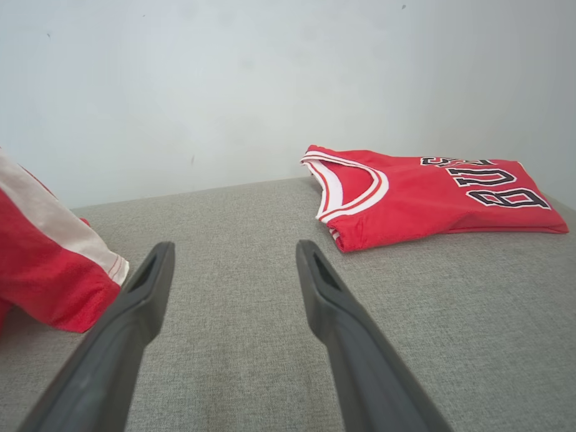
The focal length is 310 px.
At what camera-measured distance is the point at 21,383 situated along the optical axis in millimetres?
167

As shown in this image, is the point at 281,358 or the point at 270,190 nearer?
the point at 281,358

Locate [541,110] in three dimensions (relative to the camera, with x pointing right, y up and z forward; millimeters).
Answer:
(433, 181, 568)

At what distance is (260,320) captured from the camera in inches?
8.13

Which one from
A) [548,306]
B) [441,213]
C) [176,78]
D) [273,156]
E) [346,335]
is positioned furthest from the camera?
[273,156]

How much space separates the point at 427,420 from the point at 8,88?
66.0 centimetres

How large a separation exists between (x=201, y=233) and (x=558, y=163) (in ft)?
2.268

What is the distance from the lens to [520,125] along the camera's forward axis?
1.892 feet

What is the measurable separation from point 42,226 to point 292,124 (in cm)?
42.7

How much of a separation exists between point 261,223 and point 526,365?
21.9cm

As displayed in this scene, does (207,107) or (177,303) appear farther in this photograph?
(207,107)

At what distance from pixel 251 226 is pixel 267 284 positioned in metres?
0.086

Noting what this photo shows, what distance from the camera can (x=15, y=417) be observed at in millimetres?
151

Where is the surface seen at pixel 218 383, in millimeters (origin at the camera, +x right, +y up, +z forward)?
(-40, -97, 171)

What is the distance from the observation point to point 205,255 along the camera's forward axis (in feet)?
0.875

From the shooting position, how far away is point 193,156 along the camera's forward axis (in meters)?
0.534

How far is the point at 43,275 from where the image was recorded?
17.2cm

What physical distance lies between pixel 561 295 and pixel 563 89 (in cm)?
50.8

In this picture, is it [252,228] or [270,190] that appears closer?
[252,228]

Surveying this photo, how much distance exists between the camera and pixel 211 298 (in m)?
0.223

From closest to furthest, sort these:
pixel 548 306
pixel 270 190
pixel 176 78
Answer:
pixel 548 306 → pixel 270 190 → pixel 176 78

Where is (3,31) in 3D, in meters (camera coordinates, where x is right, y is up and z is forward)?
(-0.434, 0.286, 0.397)

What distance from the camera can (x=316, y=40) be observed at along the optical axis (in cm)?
47.4
